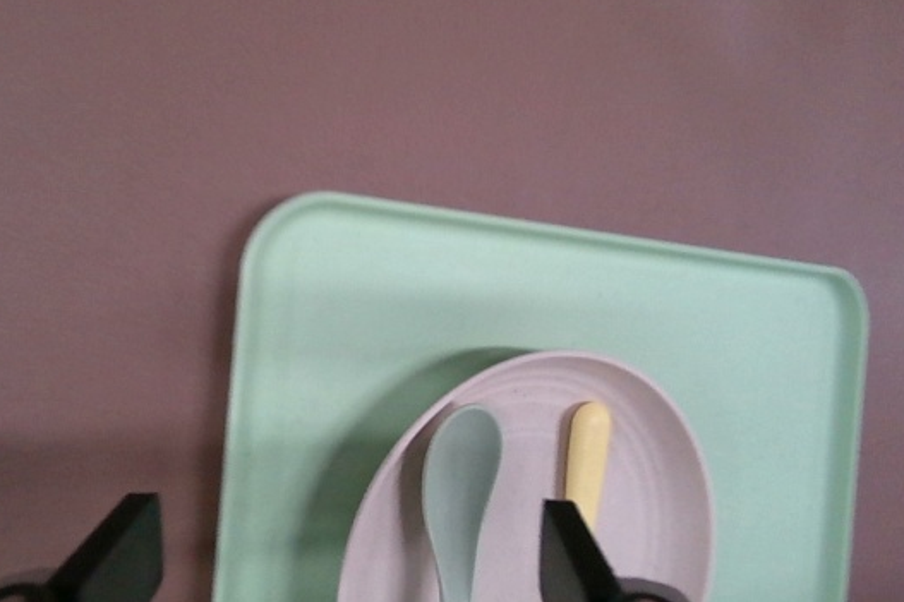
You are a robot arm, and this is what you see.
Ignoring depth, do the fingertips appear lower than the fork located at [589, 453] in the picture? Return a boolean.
True.
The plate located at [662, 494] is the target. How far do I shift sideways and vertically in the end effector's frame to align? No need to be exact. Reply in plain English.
The gripper should go 6 inches to the right and 2 inches down.
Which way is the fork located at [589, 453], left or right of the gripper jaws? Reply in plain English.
Right, no doubt.
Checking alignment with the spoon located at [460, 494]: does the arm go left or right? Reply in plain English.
Right, that's it.
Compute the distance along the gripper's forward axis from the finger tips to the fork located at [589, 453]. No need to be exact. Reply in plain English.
Close to 6 inches.
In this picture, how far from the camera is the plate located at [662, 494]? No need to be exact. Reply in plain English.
Depth: 13 inches.
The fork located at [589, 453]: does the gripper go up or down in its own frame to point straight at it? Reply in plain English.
For pointing at the fork located at [589, 453], the required vertical shift in gripper coordinates is down.
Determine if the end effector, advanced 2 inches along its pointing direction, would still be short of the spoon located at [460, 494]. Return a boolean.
True
